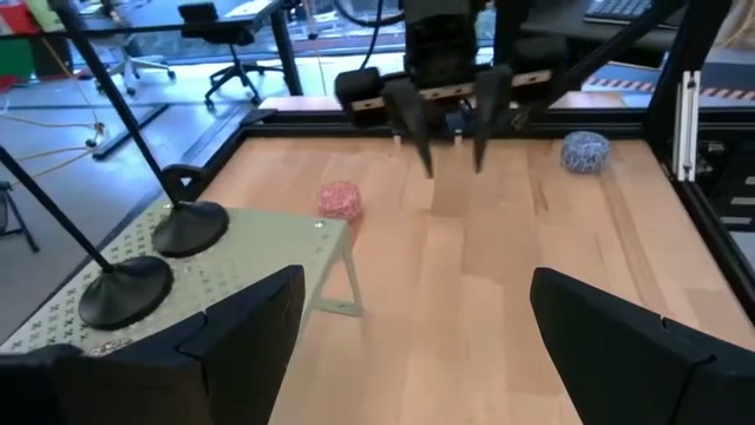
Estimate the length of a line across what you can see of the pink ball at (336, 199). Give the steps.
Actual span ≈ 6.3 cm
Endpoints: (317, 195), (361, 204)
Span in the image = √((361 - 317)² + (204 - 195)²) = 45 px
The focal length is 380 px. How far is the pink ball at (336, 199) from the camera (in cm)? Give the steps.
Depth = focal length × actual span / span in the image = 380 × 6.3 / 45 = 53.2 cm
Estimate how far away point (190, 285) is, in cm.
31.0
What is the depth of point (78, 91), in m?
3.396
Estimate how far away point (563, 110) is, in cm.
67.5
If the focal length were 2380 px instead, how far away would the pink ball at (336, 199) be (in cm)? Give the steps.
Depth = focal length × actual span / span in the image = 2380 × 6.3 / 45 = 333.2 cm
